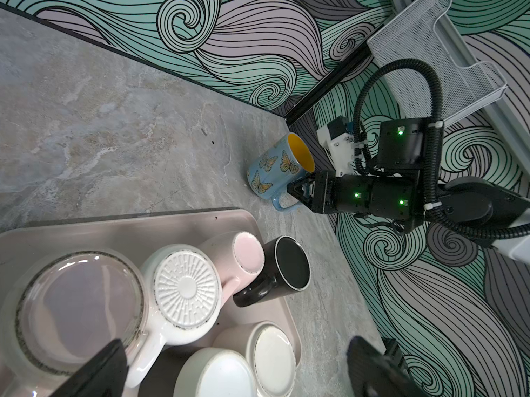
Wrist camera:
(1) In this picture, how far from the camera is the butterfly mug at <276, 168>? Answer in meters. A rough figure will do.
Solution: 0.45 metres
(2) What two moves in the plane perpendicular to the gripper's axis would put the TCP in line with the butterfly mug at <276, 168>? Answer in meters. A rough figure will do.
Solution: right 0.08 metres, down 0.04 metres
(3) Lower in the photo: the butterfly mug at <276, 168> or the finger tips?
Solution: the finger tips
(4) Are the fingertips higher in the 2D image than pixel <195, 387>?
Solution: yes
